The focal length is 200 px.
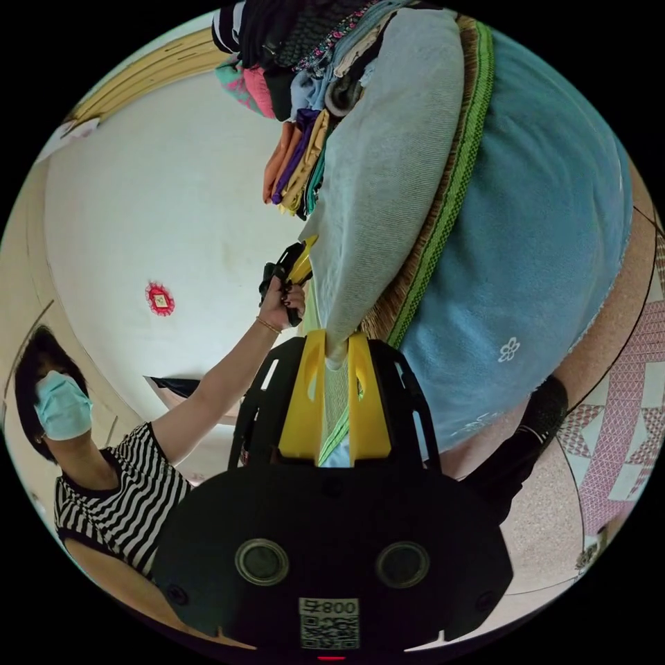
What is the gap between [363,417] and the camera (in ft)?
0.236

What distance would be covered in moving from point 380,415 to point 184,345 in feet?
7.203

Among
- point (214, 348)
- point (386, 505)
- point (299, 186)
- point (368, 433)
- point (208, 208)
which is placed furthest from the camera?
point (214, 348)

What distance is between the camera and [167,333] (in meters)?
1.475

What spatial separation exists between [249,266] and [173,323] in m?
0.963

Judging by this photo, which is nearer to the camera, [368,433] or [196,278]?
[368,433]

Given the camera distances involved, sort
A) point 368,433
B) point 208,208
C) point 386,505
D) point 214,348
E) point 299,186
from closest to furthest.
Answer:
point 386,505 → point 368,433 → point 299,186 → point 208,208 → point 214,348

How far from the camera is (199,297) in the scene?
1.318m

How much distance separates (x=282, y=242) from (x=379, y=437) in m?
1.347

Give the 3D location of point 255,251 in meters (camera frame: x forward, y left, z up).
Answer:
(1.178, 0.543, 0.588)

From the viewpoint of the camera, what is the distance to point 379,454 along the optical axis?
2.38 inches

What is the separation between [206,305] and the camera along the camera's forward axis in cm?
138.4

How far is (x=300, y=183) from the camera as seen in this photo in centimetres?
54.3

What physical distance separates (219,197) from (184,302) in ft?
2.928

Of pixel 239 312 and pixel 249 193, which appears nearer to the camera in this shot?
pixel 249 193

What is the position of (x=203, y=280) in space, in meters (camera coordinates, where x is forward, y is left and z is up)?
(1.230, 0.992, 0.435)

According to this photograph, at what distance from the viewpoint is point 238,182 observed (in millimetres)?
828

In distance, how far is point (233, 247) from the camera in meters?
1.117

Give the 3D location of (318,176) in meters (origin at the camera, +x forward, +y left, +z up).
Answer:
(0.541, 0.060, 0.563)

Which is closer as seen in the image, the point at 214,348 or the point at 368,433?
the point at 368,433

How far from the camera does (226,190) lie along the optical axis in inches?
33.08

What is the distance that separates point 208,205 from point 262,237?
1.383 ft

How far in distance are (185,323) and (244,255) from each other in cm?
88.8
